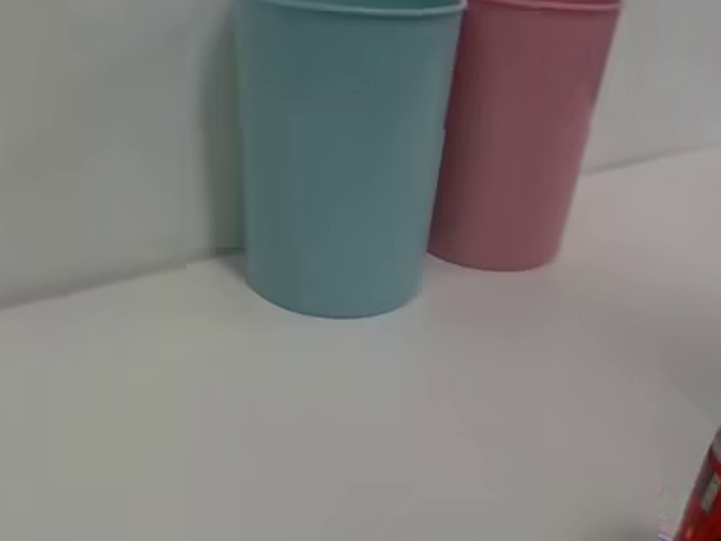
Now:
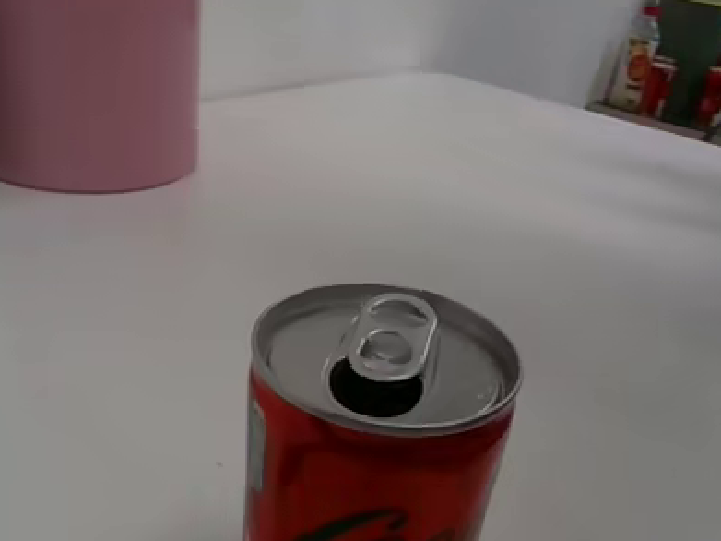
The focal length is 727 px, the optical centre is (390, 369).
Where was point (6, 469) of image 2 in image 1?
[504, 467]
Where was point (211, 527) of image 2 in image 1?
[621, 519]
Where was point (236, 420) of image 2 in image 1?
[625, 456]
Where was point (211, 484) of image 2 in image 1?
[616, 494]
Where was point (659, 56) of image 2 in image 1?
out of view
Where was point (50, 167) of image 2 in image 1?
[474, 252]
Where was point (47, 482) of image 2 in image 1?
[527, 478]
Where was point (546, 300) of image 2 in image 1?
out of view
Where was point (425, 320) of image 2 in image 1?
out of view
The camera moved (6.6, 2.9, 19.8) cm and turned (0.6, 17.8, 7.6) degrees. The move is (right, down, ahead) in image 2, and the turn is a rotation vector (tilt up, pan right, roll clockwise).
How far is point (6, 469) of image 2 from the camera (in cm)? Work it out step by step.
Same point in image 1: (504, 467)
Lens distortion: small
Without the rotation = (504, 467) rotated by (-0.6, -17.8, -7.6) degrees = (290, 474)
Shift in x = 290 - 6 = 284 px
Pixels from centre = 290 - 390 = -100 px
Depth = (focal length * move right - pixels from centre * move ahead) / shift = (727 * 6.6 - (-100) * 19.8) / 284 = (4798.2 - (-1980)) / 284 = 6778.2 / 284 = 23.9 cm
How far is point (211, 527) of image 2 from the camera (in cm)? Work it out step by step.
Same point in image 1: (621, 519)
Lens distortion: small
Without the rotation = (621, 519) rotated by (-0.6, -17.8, -7.6) degrees = (406, 503)
Shift in x = 406 - 211 = 195 px
Pixels from centre = 406 - 390 = 16 px
Depth = (focal length * move right - pixels from centre * move ahead) / shift = (727 * 6.6 - 16 * 19.8) / 195 = (4798.2 - 316.8) / 195 = 4481.4 / 195 = 23.0 cm
